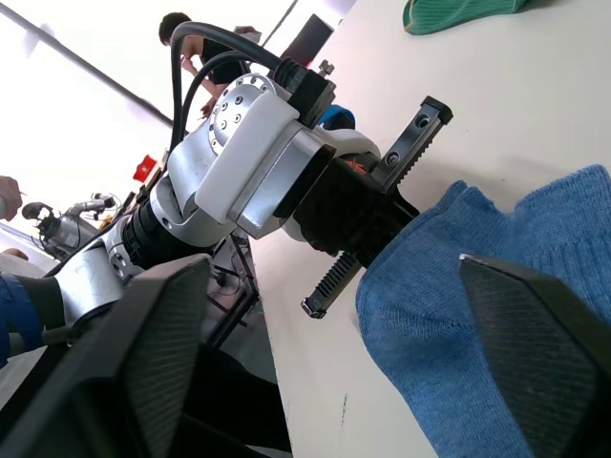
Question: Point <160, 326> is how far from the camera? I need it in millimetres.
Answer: Relative to the camera, point <160, 326> sits at a depth of 70 mm.

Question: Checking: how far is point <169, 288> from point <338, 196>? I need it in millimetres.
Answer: Measured point to point, point <169, 288> and point <338, 196> are 106 mm apart.

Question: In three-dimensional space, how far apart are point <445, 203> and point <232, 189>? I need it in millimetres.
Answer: In the real scene, point <445, 203> and point <232, 189> are separated by 99 mm, point to point.

